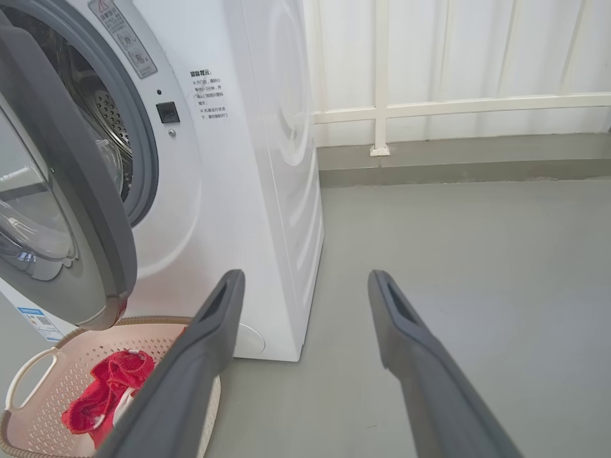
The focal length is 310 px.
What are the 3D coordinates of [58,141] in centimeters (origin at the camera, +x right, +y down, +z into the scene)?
(-16.5, -5.9, 19.8)

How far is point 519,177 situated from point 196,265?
985mm

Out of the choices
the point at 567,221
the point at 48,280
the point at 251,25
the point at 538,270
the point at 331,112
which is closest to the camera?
the point at 251,25

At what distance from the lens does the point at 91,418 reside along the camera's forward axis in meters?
0.409

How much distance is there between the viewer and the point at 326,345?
565mm

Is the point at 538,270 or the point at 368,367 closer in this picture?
the point at 368,367

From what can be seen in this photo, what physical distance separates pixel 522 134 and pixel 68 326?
4.562 feet

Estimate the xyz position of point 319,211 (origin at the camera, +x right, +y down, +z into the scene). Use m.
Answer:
(0.032, -0.041, 0.731)

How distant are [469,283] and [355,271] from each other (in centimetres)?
23.5

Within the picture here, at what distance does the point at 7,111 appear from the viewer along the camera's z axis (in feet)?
0.607

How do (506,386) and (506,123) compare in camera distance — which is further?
(506,123)

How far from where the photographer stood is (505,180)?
38.28 inches

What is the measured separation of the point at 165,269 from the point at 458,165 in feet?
2.913

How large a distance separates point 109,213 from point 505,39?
1113 millimetres

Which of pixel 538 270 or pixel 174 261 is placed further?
pixel 538 270

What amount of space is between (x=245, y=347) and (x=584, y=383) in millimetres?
513

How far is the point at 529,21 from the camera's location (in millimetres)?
847

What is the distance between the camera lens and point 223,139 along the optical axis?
1.041 ft

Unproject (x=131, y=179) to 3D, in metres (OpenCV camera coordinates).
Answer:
(-0.223, -0.064, 0.389)

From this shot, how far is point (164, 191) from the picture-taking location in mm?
388

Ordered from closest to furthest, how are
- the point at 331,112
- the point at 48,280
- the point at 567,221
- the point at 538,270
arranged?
the point at 48,280 → the point at 538,270 → the point at 567,221 → the point at 331,112

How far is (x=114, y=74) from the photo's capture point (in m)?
0.310

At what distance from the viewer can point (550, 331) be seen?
20.82 inches
